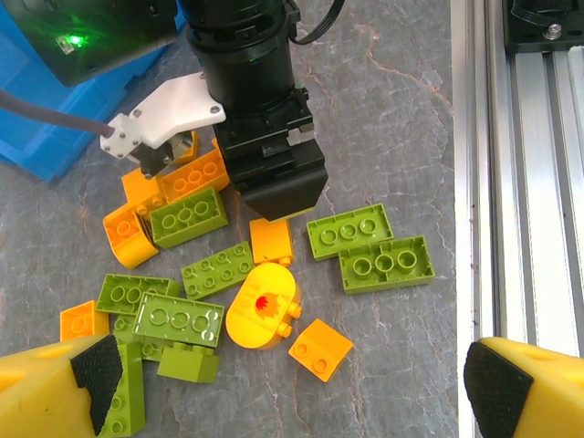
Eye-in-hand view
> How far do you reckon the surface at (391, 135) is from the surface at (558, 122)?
13.6cm
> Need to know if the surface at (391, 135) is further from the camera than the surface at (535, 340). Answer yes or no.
yes
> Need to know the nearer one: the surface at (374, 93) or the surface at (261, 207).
the surface at (261, 207)
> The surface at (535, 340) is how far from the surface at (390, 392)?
10.4cm
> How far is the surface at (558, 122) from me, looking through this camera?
29.8cm
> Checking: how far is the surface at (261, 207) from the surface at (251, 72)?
8.8cm
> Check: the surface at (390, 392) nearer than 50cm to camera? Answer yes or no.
yes
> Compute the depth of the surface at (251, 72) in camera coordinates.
20.4cm
